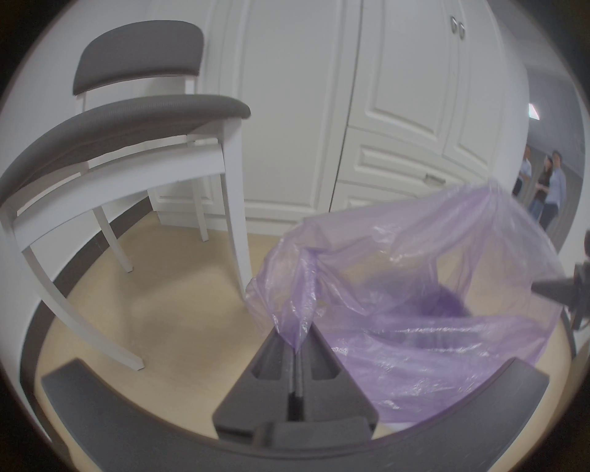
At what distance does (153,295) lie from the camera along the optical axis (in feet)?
1.206

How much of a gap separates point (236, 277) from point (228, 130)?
418 mm

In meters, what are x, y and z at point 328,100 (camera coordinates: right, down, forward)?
(0.103, -0.397, 0.369)

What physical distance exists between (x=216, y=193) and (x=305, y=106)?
16.92 inches

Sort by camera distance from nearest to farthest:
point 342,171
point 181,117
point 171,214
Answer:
point 181,117 → point 342,171 → point 171,214

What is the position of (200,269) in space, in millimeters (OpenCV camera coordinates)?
(-311, 111, 479)

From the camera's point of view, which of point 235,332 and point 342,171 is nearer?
point 235,332

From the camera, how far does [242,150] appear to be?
18.41 inches

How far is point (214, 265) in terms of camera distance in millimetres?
505

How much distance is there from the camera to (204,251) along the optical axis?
55.4 cm

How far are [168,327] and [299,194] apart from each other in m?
0.570

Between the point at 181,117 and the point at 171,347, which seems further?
the point at 171,347

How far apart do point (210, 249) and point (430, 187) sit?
899mm

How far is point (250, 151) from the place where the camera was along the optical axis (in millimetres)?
469

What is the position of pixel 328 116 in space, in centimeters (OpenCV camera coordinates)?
(10.4, -35.6, 39.9)

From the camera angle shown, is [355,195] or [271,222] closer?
[355,195]

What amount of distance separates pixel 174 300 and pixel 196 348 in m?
0.166

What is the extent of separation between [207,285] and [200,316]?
0.104 metres

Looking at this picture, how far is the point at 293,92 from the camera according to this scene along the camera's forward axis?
361mm

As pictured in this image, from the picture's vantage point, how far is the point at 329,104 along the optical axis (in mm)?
376

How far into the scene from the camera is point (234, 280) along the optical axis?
1.526ft

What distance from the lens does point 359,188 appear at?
526 mm

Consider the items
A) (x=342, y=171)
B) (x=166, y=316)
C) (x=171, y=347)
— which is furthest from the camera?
(x=342, y=171)
